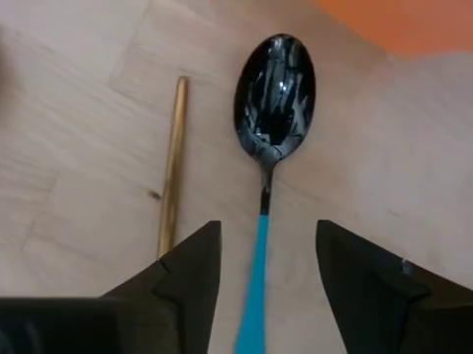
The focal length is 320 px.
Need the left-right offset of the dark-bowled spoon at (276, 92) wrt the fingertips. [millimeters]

6 millimeters right.

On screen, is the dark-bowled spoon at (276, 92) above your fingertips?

Yes.

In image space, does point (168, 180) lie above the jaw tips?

Yes.

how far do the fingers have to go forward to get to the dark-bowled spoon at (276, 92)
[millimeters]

37 millimeters.

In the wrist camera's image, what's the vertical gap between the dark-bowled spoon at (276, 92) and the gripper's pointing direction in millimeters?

43 millimeters up.

